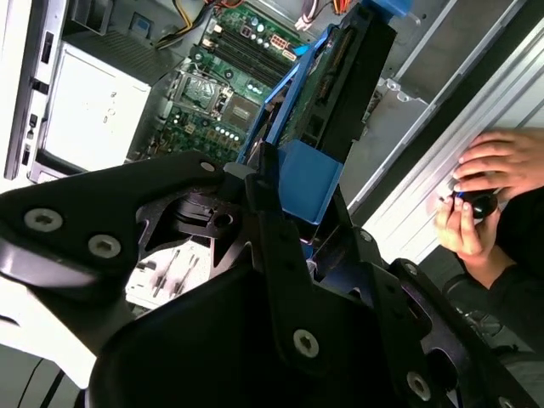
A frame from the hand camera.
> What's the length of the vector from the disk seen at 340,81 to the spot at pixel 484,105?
The segment joining the disk seen at 340,81 and the spot at pixel 484,105 has a length of 17.7 inches.
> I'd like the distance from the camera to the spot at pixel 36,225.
The estimated depth of the spot at pixel 36,225 from the camera is 2.5 inches.
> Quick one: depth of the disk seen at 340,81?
In this image, the depth of the disk seen at 340,81 is roughly 5.7 inches.
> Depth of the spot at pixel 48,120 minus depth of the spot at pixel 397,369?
In this image, the spot at pixel 48,120 is behind the spot at pixel 397,369 by roughly 9.9 inches.
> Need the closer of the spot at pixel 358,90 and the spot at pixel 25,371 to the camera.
Looking at the spot at pixel 358,90 and the spot at pixel 25,371, the camera sits closer to the spot at pixel 358,90.
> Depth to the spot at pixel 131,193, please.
The spot at pixel 131,193 is at a depth of 3.3 inches.
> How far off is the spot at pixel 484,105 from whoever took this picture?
In this image, the depth of the spot at pixel 484,105 is roughly 19.1 inches.
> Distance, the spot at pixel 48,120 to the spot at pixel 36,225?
Going straight from the spot at pixel 48,120 to the spot at pixel 36,225 covers 12.7 inches.
